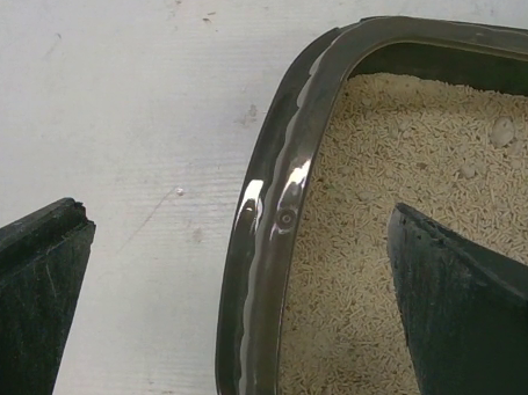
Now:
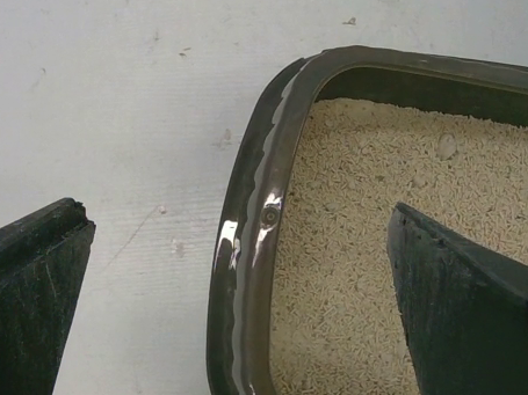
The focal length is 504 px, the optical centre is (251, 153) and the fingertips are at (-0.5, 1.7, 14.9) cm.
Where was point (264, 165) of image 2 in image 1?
[283, 153]
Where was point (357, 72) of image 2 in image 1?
[399, 47]
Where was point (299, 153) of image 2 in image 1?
[332, 134]
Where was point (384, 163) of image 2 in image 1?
[428, 149]
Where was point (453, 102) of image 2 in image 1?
[513, 81]
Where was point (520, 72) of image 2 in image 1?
out of view
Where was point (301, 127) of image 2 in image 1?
[332, 107]
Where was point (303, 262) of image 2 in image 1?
[329, 256]
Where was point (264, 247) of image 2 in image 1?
[277, 248]
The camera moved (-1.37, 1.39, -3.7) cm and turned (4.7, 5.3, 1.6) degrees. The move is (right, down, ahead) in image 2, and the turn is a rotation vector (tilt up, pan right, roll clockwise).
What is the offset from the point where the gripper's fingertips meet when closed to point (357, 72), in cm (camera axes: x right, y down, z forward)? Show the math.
Match in image 1: (399, 47)
Lens distortion: small
Without the rotation = (399, 47) rotated by (-4.7, -5.3, -1.6) degrees = (346, 88)
Parallax in y = 88 - 72 = 16 px
Pixels from centre = 88 - 153 = -65 px
Depth = (focal length * move down - pixels from centre * move ahead) / parallax = (504 * 1.39 - (-65) * (-3.7)) / 16 = (700.56 - 240.5) / 16 = 460.06 / 16 = 28.8 cm
Right of the camera = (x - centre x) * depth / focal length = (357 - 251) * 28.8 / 504 = 6.1 cm
Down from the camera = (y - centre y) * depth / focal length = (72 - 153) * 28.8 / 504 = -4.6 cm
Offset = (right, down, depth) - fingertips = (6.1, -4.6, 28.8) - (-0.5, 1.7, 14.9) = (6.6, -6.3, 13.9) cm
Would closing now pinch that exact spot? no
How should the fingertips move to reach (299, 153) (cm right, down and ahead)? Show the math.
Match in image 1: (332, 134)
Lens distortion: small
Without the rotation = (332, 134) rotated by (-4.7, -5.3, -1.6) degrees = (285, 174)
Parallax in y = 174 - 153 = 21 px
Pixels from centre = 174 - 153 = 21 px
Depth = (focal length * move down - pixels from centre * move ahead) / parallax = (504 * 1.39 - 21 * (-3.7)) / 21 = (700.56 - (-77.7)) / 21 = 778.26 / 21 = 37.1 cm
Right of the camera = (x - centre x) * depth / focal length = (299 - 251) * 37.1 / 504 = 3.5 cm
Down from the camera = (y - centre y) * depth / focal length = (153 - 153) * 37.1 / 504 = 0.0 cm
Offset = (right, down, depth) - fingertips = (3.5, 0.0, 37.1) - (-0.5, 1.7, 14.9) = (4.0, -1.7, 22.2) cm
Would closing now pinch that exact spot? no
